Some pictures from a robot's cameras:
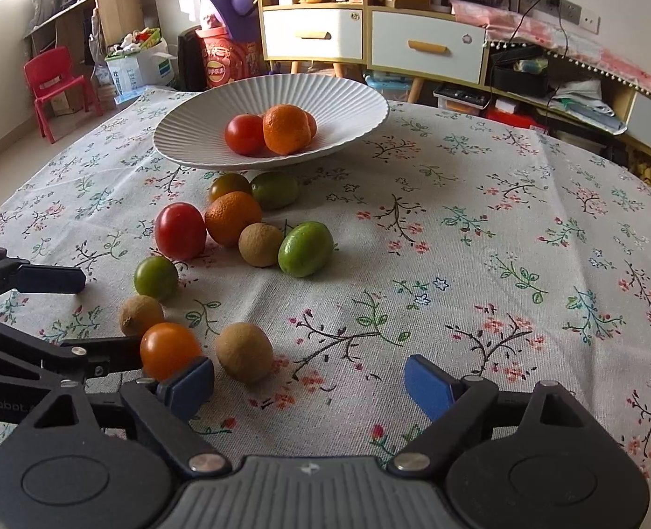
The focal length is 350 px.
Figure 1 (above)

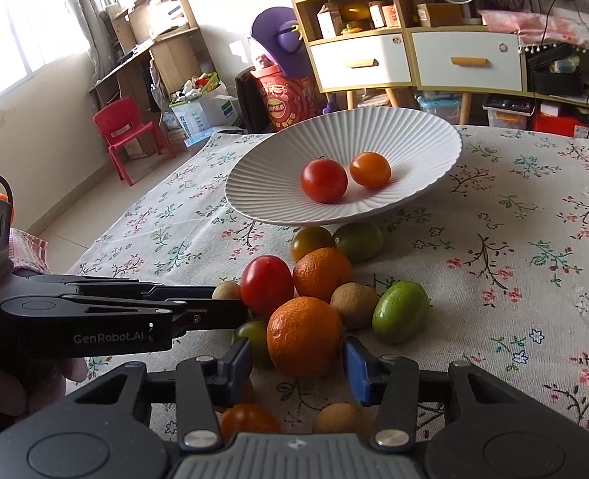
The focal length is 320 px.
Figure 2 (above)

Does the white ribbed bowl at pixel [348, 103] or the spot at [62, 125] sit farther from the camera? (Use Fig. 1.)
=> spot at [62, 125]
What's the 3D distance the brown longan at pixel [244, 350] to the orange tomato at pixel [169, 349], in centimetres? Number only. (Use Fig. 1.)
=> 3.5
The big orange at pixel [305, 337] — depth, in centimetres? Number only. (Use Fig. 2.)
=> 14.6
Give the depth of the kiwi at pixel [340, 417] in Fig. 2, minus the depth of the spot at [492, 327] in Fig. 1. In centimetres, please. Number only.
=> -4.7
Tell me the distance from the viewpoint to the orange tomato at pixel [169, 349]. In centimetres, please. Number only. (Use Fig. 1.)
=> 14.1
